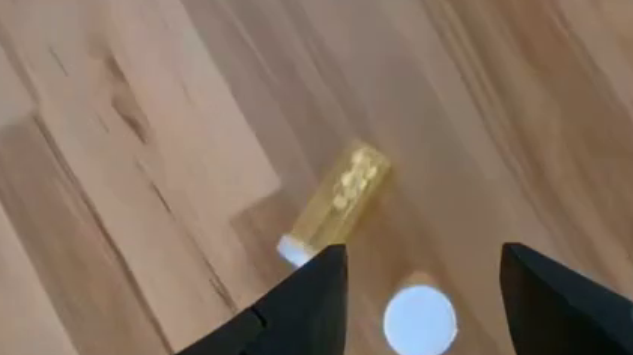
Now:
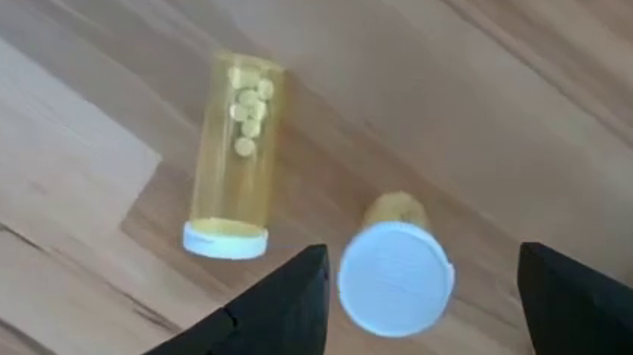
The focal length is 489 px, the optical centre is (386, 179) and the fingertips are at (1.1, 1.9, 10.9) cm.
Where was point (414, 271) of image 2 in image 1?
[433, 317]
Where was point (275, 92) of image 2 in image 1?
[376, 177]
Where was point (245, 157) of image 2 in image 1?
[338, 209]
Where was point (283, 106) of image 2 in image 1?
[377, 187]
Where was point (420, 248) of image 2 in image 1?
[439, 303]
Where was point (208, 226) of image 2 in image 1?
[298, 244]
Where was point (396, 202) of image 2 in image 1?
[425, 278]
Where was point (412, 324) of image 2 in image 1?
[423, 350]
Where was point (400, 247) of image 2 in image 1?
[428, 300]
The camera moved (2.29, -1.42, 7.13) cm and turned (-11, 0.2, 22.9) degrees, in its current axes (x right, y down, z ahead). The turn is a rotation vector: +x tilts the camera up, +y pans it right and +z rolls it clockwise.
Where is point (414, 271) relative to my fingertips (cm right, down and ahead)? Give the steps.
Match in image 1: (433, 317)
Lens distortion: small
Corrected for the turn = (433, 317) rotated by (11, -0.2, -22.9) degrees = (460, 194)
Disparity in y = 194 - 271 = -77 px
Pixels from centre = 194 - 179 = 15 px
Depth = (focal length * move down - pixels from centre * move ahead) / disparity = (489 * (-1.42) - 15 * 7.13) / (-77) = (-694.38 - 106.95) / (-77) = -801.33 / (-77) = 10.4 cm
Right of the camera = (x - centre x) * depth / focal length = (414 - 386) * 10.4 / 489 = 0.6 cm
Down from the camera = (y - centre y) * depth / focal length = (271 - 179) * 10.4 / 489 = 2.0 cm
Offset = (right, down, depth) - fingertips = (0.6, 2.0, 10.4) - (1.1, 1.9, 10.9) = (-0.5, 0.1, -0.5) cm
Between the fingers? yes
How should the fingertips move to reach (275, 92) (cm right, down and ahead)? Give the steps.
Match in image 1: (376, 177)
Lens distortion: small
Corrected for the turn = (376, 177) rotated by (11, -0.2, -22.9) degrees = (355, 89)
Disparity in x = 355 - 275 = 80 px
Pixels from centre = 355 - 386 = -31 px
Depth = (focal length * move right - pixels from centre * move ahead) / disparity = (489 * 2.29 - (-31) * 7.13) / 80 = (1119.81 - (-221.03)) / 80 = 1340.84 / 80 = 16.8 cm
Right of the camera = (x - centre x) * depth / focal length = (275 - 386) * 16.8 / 489 = -3.8 cm
Down from the camera = (y - centre y) * depth / focal length = (92 - 179) * 16.8 / 489 = -3.0 cm
Offset = (right, down, depth) - fingertips = (-3.8, -3.0, 16.8) - (1.1, 1.9, 10.9) = (-4.9, -4.9, 5.9) cm
Between the fingers? no
